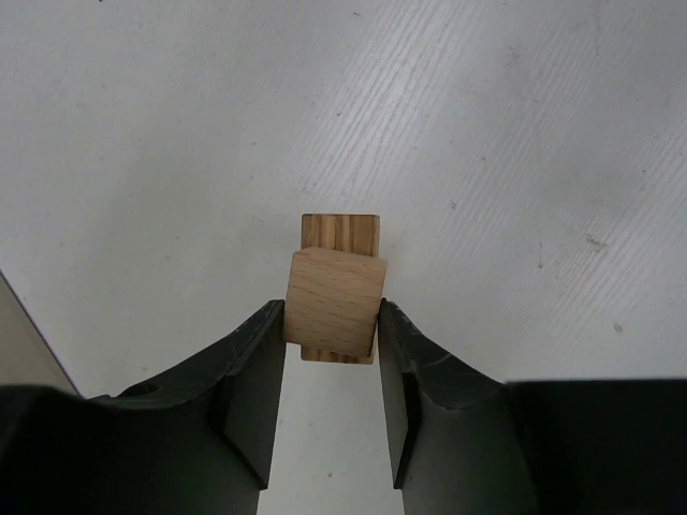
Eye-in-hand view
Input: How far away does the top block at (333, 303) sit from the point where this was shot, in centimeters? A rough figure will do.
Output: 13 cm, roughly.
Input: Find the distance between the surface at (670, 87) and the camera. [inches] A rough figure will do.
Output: I'd estimate 9 in.
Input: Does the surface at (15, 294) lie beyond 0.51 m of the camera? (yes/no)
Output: No.
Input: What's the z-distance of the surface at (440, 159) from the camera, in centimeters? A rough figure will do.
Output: The camera is 26 cm from the surface at (440, 159).
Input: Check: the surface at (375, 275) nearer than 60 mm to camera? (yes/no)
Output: No.
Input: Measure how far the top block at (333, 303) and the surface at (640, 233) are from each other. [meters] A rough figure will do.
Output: Somewhere around 0.21 m.
